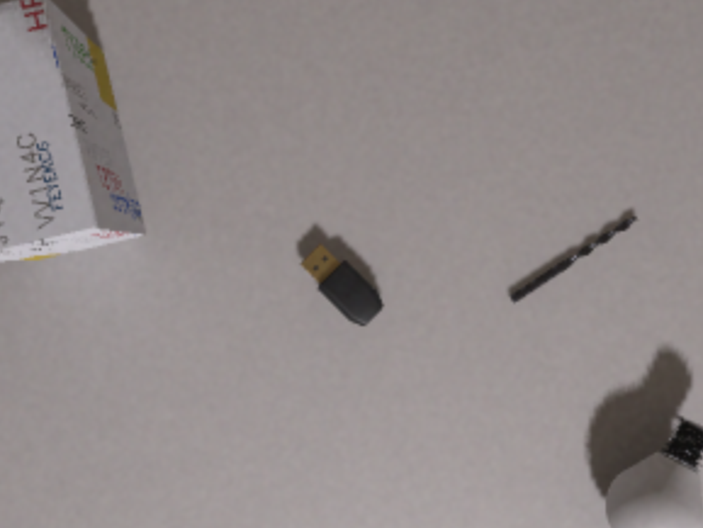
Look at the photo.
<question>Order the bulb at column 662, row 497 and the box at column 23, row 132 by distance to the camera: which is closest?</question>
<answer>the box</answer>
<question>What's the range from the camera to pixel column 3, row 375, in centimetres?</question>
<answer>about 32.6 centimeters</answer>
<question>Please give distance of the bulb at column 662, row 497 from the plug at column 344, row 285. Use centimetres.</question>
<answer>about 14.5 centimeters</answer>
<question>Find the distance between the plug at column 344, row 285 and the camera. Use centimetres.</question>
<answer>about 32.3 centimeters</answer>
